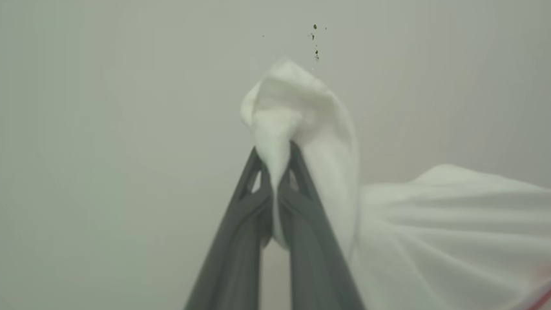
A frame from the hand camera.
| the surface at column 123, row 192 camera range | 37.8 centimetres |
| spatial distance the surface at column 159, row 2 to the plain pale wall @ column 72, row 66 | 11.8 centimetres |
| camera depth of the plain pale wall @ column 72, row 66 | 34.1 centimetres |
| the surface at column 127, row 53 camera distance | 34.6 centimetres |
| the surface at column 74, row 4 depth estimate | 33.9 centimetres |
